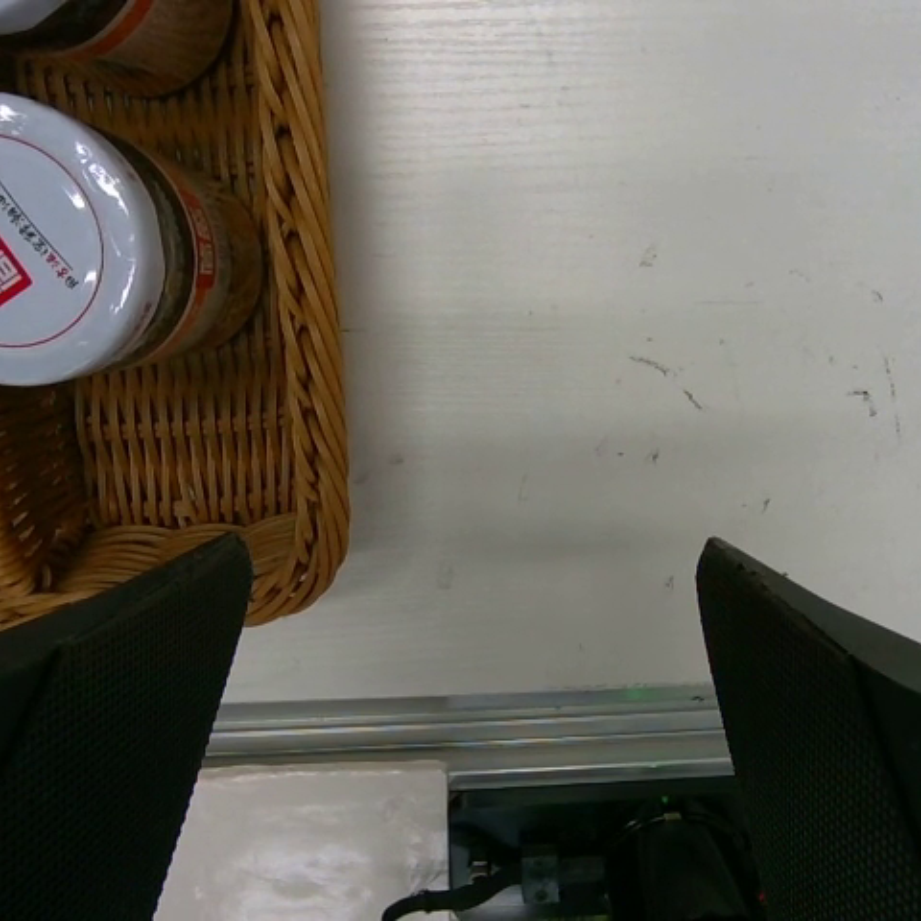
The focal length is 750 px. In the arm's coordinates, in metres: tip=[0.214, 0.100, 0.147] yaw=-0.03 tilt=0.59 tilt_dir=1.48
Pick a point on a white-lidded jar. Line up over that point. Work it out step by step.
White-lidded jar: at (23, 238)
Spot straight below the gripper: (470, 407)
Error right in the image: about -0.096 m
Error up in the image: about 0.060 m
Image right, in the arm's axes = (cos(yaw), sin(yaw)) = (cos(-0.03), sin(-0.03)) = (1.000, -0.030)
Image up, in the arm's axes = (-sin(yaw), cos(yaw)) = (0.030, 1.000)
Move = error right * image right + error up * image up = -0.096 * (1.000, -0.030) + 0.060 * (0.030, 1.000) = (-0.094, 0.063) m
Goal = tip + move = (0.214, 0.100) + (-0.094, 0.063) = (0.120, 0.163) m
Distance to move = sqrt((-0.094)^2 + 0.063^2) = 0.113 m
Lined up already (within 0.02 m)? 0.113 >= 0.02, so no
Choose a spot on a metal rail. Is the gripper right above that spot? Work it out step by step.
Metal rail: at (618, 720)
Spot straight below the gripper: (470, 407)
Error right in the image: about 0.065 m
Error up in the image: about -0.143 m
Image right, in the arm's axes = (cos(yaw), sin(yaw)) = (cos(-0.03), sin(-0.03)) = (1.000, -0.030)
Image up, in the arm's axes = (-sin(yaw), cos(yaw)) = (0.030, 1.000)
Move = error right * image right + error up * image up = 0.065 * (1.000, -0.030) + (-0.143) * (0.030, 1.000) = (0.061, -0.145) m
Goal = tip + move = (0.214, 0.100) + (0.061, -0.145) = (0.275, -0.045) m
Distance to move = sqrt(0.061^2 + (-0.145)^2) = 0.157 m
Lined up (within 0.02 m)? 0.157 >= 0.02, so no
